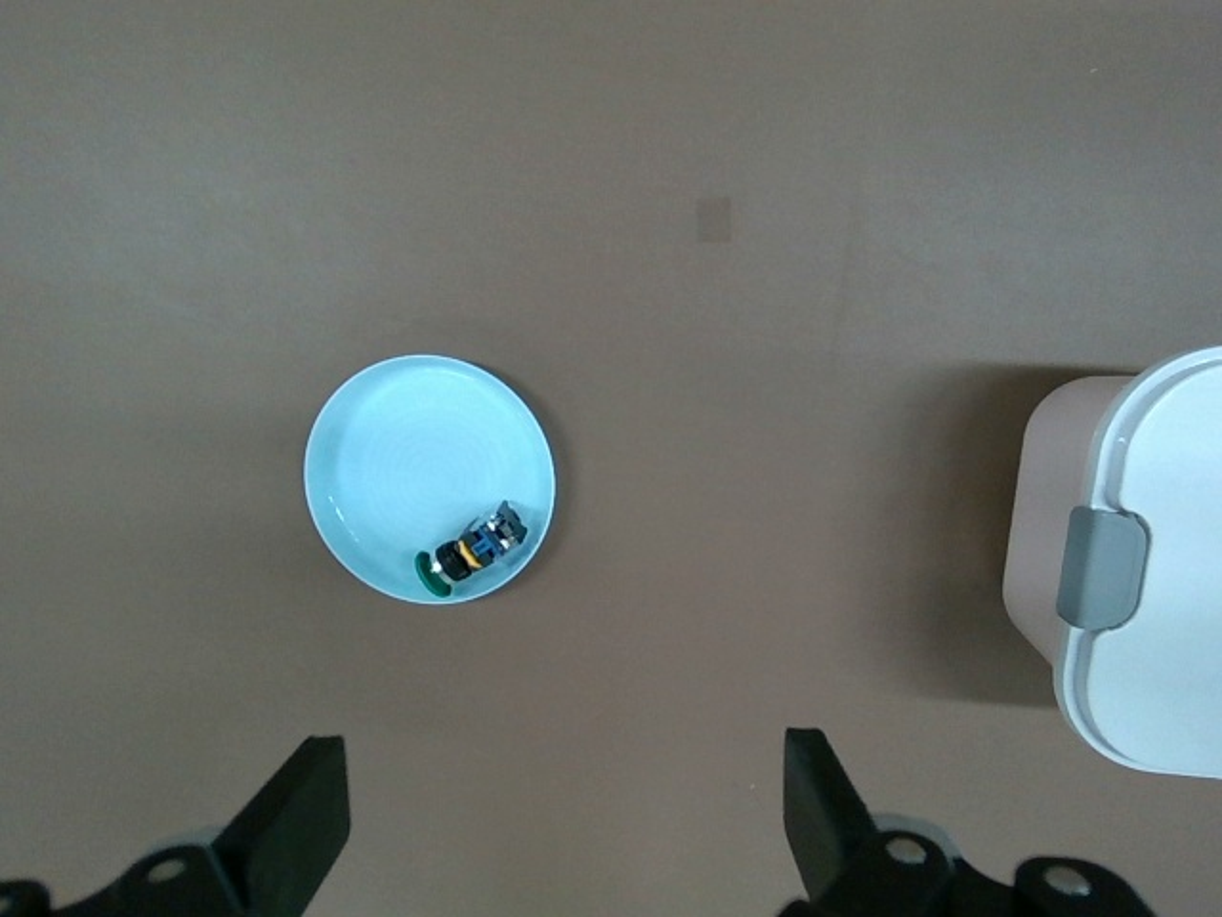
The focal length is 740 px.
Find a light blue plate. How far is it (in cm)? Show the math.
Location: (422, 440)
Edge pixels: (306, 479), (554, 479)
Size in the image = 554 - 306 = 248 px
Real size ≈ 18.4 cm
Distance = focal length * real size / size in the image = 740 * 18.4 / 248 = 54.9 cm
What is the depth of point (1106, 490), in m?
0.384
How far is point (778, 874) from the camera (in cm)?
59.7
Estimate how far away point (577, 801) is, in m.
0.596
